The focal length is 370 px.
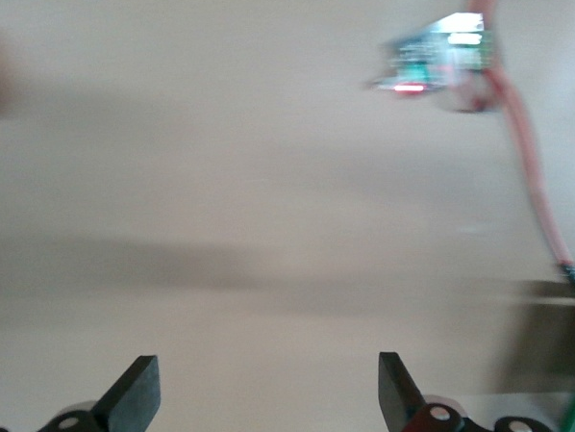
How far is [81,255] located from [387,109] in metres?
0.21

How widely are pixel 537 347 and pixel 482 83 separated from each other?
0.24 metres

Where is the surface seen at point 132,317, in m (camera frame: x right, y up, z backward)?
(-0.104, -0.067, -0.248)

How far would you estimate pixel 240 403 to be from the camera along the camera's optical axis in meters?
0.29

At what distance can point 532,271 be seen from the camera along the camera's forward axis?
298mm

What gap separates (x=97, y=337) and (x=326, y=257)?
163 millimetres

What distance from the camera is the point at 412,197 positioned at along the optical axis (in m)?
0.26

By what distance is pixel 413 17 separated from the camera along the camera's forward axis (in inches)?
8.67

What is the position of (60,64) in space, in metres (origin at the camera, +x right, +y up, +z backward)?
(-0.119, 0.079, -0.197)

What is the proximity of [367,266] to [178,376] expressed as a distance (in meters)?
0.16

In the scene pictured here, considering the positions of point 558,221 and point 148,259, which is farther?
point 558,221

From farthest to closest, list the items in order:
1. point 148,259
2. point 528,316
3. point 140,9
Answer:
point 528,316
point 148,259
point 140,9

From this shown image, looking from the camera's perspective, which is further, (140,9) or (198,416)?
(198,416)

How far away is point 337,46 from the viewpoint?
218 mm

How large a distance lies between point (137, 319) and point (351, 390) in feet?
0.59

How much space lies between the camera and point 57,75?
0.20 meters

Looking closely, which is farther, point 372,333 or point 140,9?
point 372,333

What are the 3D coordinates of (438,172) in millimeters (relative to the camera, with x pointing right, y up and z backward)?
(105, 30, -255)

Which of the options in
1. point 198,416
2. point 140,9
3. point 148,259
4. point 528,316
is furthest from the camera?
point 528,316

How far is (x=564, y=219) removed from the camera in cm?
28.8

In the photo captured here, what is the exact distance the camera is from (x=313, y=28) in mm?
213

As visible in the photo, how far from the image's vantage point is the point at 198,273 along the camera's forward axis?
9.74 inches

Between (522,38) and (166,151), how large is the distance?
23.5cm
